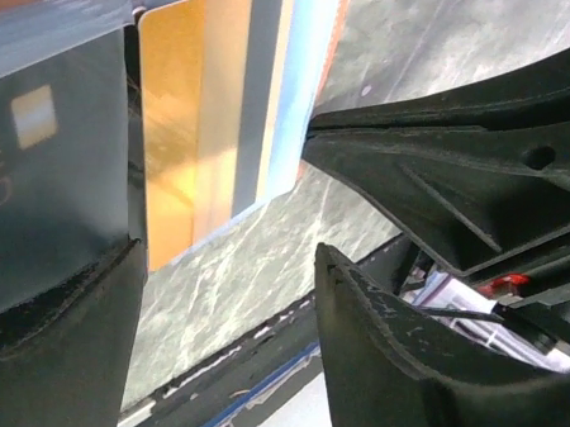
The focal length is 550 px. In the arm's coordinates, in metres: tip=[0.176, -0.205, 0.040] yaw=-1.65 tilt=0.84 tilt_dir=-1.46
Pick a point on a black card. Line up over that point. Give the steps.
Black card: at (5, 159)
Going straight down, the gripper lands at: (173, 213)
Gap right in the image ≈ -0.042 m
Gap up in the image ≈ 0.051 m
Image right, in the arm's axes = (cos(yaw), sin(yaw)) = (cos(-1.65), sin(-1.65)) = (-0.079, -0.997)
Image up, in the arm's axes = (-sin(yaw), cos(yaw)) = (0.997, -0.079)
Move = gap right * image right + gap up * image up = -0.042 * (-0.079, -0.997) + 0.051 * (0.997, -0.079) = (0.054, 0.038) m
Goal = tip + move = (0.176, -0.205) + (0.054, 0.038) = (0.230, -0.167) m
Length of the move = sqrt(0.054^2 + 0.038^2) = 0.066 m
Lined up to begin with (within 0.02 m)? 0.066 >= 0.02, so no
